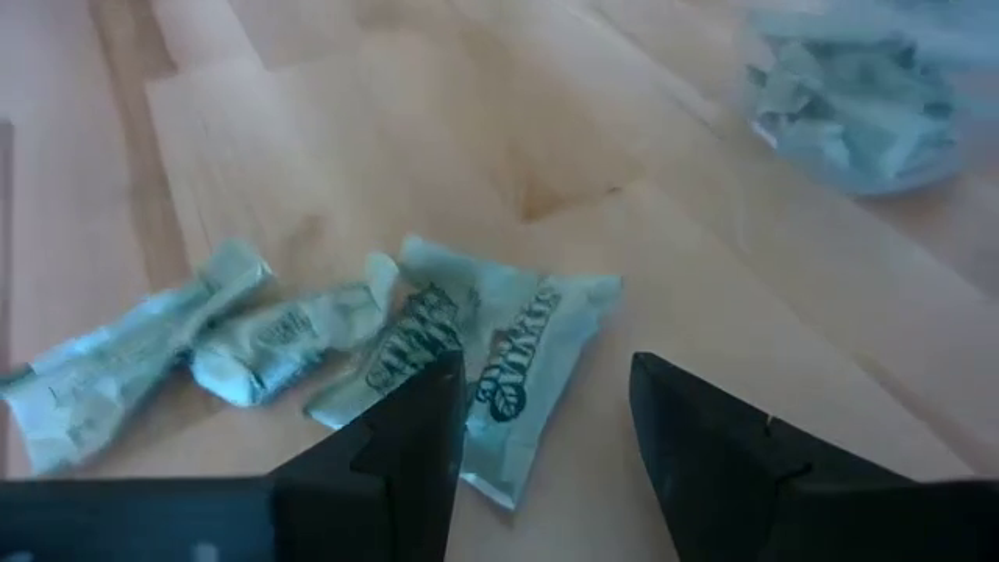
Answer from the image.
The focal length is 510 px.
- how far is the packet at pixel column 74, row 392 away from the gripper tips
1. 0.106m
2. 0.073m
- 1.
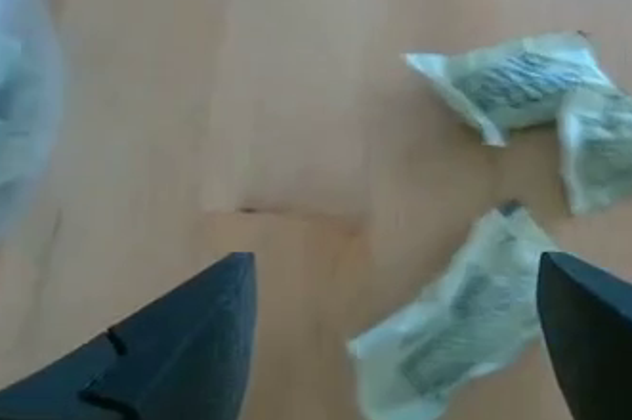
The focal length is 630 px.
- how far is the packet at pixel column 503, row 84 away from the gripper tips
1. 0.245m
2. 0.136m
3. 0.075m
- 3.
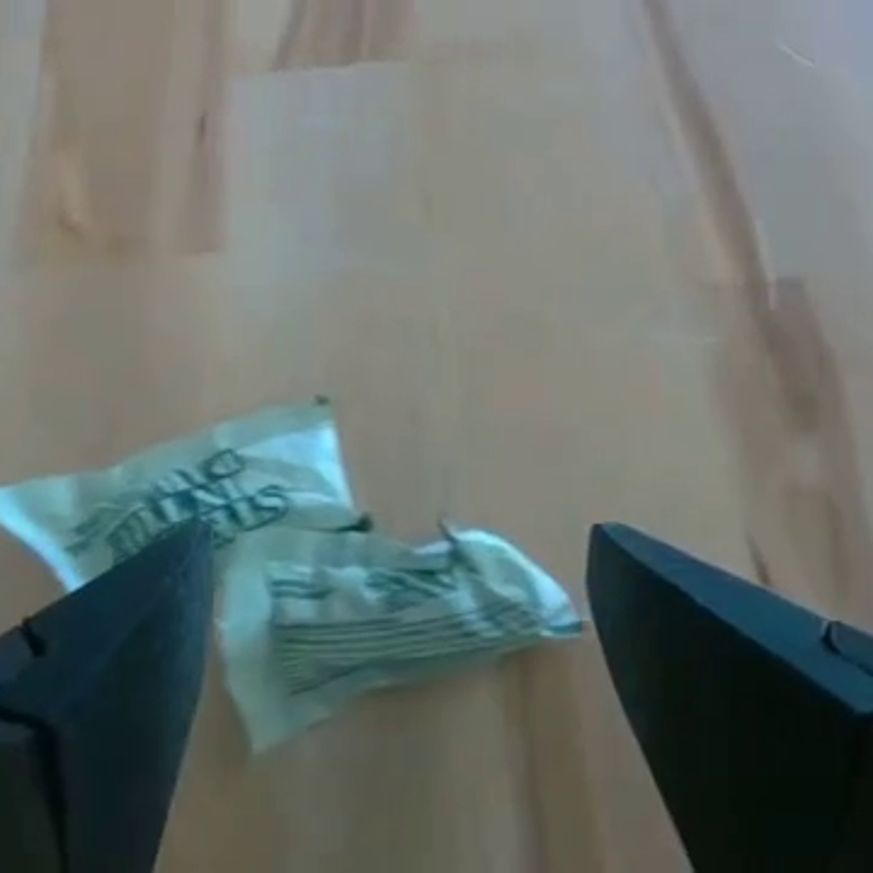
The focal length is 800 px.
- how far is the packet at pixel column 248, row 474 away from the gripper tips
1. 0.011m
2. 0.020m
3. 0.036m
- 3.
